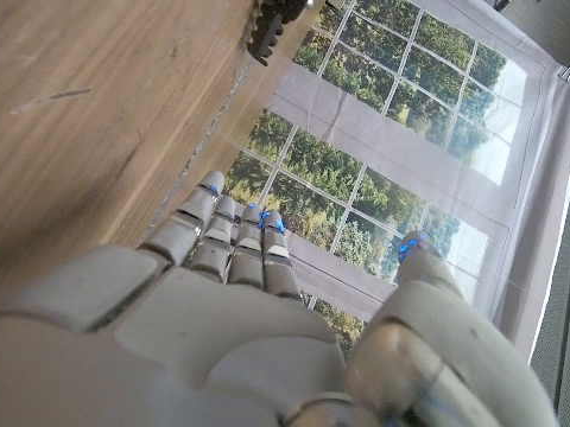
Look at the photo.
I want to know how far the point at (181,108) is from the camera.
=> ~9.1 in
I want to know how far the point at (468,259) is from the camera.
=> ~26.7 in
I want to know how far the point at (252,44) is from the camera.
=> ~11.6 in
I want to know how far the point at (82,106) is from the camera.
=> ~5.2 in
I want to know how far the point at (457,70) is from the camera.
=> ~30.9 in
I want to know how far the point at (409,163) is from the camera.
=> ~27.4 in
